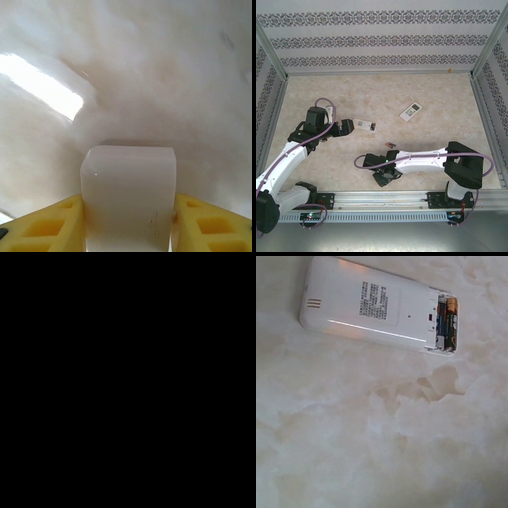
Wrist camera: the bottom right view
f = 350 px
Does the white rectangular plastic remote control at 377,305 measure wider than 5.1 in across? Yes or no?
No
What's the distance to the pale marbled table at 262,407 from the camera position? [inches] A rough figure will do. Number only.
9
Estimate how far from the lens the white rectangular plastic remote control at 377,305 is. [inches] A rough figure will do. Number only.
10
